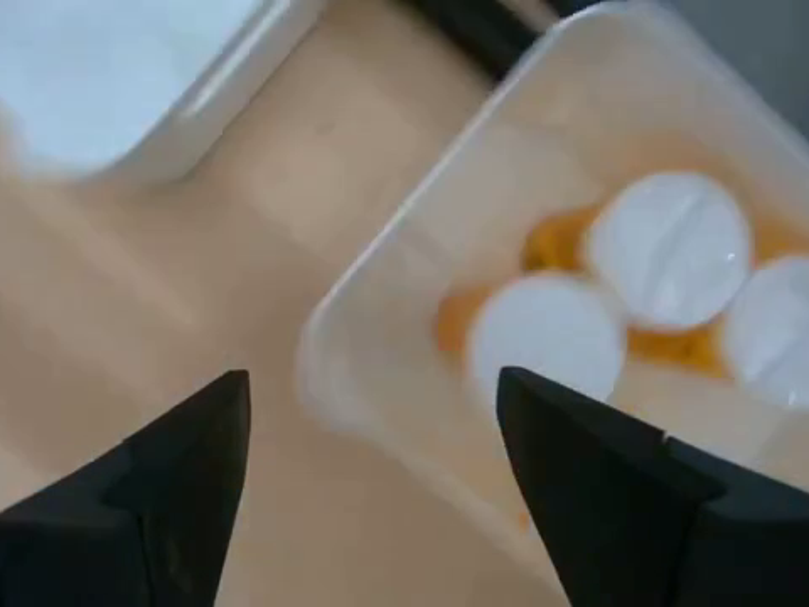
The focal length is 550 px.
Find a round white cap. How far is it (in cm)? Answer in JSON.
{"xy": [550, 329], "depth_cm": 15.6}
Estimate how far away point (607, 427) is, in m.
0.077
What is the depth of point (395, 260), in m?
0.224
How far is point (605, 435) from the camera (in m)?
0.073
